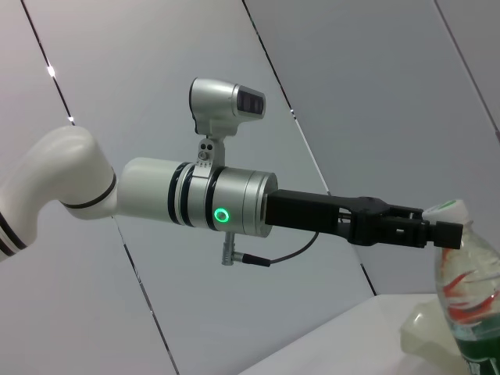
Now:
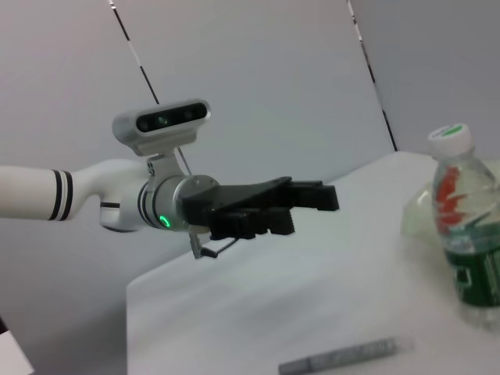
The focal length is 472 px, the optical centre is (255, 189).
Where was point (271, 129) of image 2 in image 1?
[245, 273]
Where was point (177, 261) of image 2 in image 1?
out of view
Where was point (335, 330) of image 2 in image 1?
out of view
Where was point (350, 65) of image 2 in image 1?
hidden
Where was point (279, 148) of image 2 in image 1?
[254, 294]
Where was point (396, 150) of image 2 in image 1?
[375, 294]
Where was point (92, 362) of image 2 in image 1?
out of view
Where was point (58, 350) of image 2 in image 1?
out of view
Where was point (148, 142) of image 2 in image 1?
moved
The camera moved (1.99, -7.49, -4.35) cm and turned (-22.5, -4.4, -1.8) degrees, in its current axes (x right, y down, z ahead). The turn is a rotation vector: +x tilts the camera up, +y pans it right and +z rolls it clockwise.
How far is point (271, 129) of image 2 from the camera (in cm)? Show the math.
In image 1: (245, 273)
Lens distortion: small
Without the rotation = (245, 273) rotated by (22.5, 4.4, 1.8) degrees = (282, 85)
Parallax in y = 85 - 129 = -44 px
Pixels from centre = 85 - 189 = -104 px
Depth = (focal length × move down - pixels from centre × move ahead) / parallax = (472 × (-7.49) - (-104) × (-4.35)) / (-44) = (-3535.28 - 452.4) / (-44) = -3987.68 / (-44) = 90.6 cm
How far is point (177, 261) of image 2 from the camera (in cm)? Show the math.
In image 1: out of view, so can't triangulate
Depth by eye ≈ 86.5 cm
